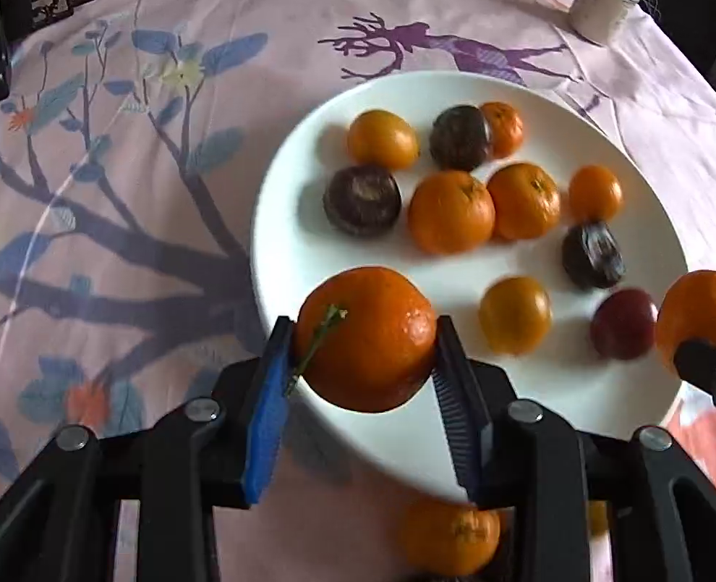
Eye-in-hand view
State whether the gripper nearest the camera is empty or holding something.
The gripper is holding a round orange fruit.
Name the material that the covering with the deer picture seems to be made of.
Fabric
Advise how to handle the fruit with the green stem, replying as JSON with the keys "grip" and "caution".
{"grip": "hold it gently around its sides", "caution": "avoid squeezing hard enough to bruise it or break the skin"}
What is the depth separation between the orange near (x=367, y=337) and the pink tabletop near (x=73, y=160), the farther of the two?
132mm
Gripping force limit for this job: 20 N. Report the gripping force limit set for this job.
20 N
